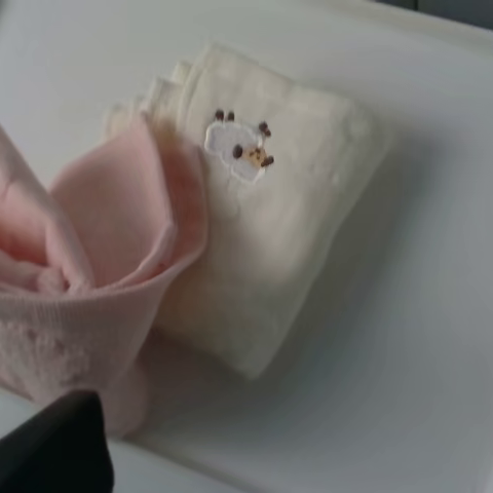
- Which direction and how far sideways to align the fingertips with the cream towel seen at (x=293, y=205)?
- 0.7 inches to the left
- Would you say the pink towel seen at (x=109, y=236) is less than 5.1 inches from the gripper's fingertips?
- no
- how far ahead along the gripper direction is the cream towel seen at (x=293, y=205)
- 7.1 inches
